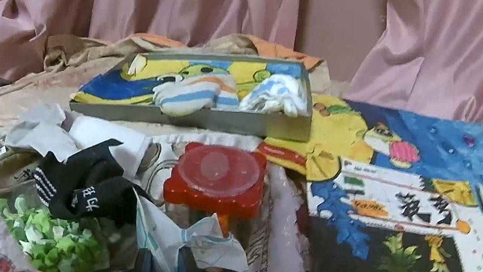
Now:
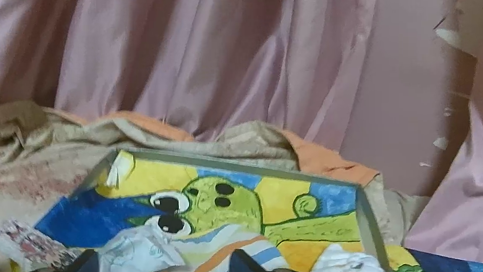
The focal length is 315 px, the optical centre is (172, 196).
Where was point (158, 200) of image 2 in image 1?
[162, 78]
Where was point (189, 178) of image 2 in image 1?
[183, 66]
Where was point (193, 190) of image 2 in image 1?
[185, 72]
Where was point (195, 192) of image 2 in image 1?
[187, 73]
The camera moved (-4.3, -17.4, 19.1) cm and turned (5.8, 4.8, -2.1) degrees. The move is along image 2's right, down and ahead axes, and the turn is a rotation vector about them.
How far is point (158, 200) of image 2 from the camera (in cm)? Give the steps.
In image 1: (162, 78)
Lens distortion: too large to triangulate
Depth by eye ≈ 42.6 cm
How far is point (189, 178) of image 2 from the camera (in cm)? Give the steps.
In image 1: (183, 66)
Lens distortion: too large to triangulate
Depth by eye ≈ 45.8 cm
